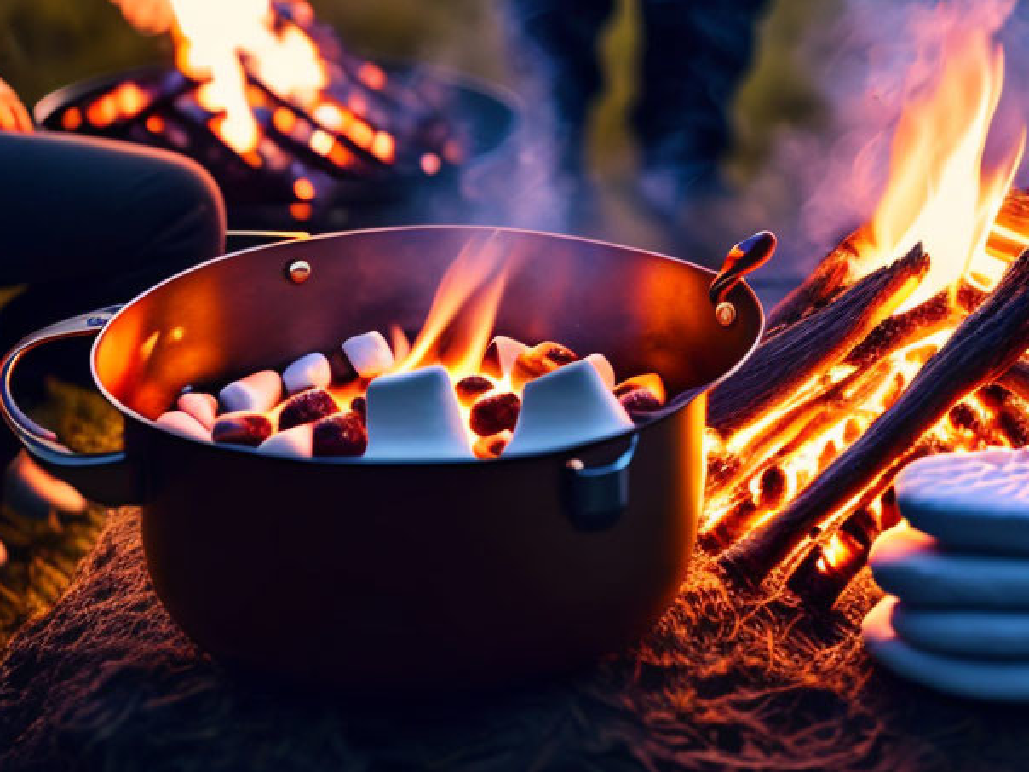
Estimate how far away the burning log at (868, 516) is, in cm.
71.3
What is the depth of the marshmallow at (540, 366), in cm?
73.6
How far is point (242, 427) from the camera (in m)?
0.680
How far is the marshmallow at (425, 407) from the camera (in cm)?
62.2
